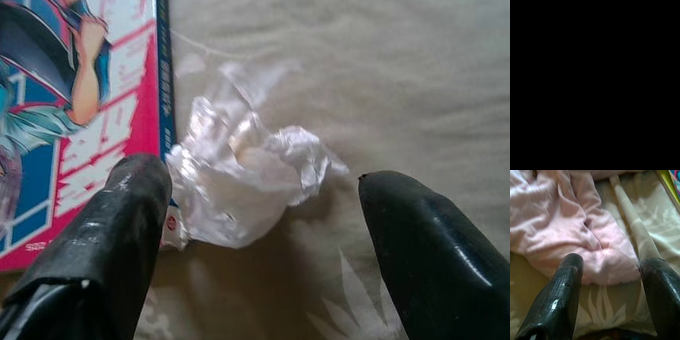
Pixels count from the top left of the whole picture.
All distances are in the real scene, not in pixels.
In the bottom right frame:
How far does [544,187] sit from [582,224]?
0.086m

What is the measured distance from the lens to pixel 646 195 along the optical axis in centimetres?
29.6

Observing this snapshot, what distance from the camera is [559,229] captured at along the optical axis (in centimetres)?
20.0

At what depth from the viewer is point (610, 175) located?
0.984 ft

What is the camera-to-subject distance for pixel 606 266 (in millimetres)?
182

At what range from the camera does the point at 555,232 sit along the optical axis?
0.194m

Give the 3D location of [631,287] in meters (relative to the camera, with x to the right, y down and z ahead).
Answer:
(0.054, 0.049, 0.211)

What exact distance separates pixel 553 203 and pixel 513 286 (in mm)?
138

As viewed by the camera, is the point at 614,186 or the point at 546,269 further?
the point at 614,186

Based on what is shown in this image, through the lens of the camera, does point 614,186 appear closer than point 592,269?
No

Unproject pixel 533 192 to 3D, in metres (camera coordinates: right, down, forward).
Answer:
(-0.088, -0.089, 0.207)

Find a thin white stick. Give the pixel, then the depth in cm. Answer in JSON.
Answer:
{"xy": [632, 223], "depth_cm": 23.2}

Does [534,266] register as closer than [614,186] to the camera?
Yes

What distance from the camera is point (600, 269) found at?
6.95 inches

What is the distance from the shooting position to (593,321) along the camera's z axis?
219mm

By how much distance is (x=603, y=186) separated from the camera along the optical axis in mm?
295

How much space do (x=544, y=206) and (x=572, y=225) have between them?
53 mm

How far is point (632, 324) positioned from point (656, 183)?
29.7 cm

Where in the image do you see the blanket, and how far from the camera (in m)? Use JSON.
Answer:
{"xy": [565, 226], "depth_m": 0.204}
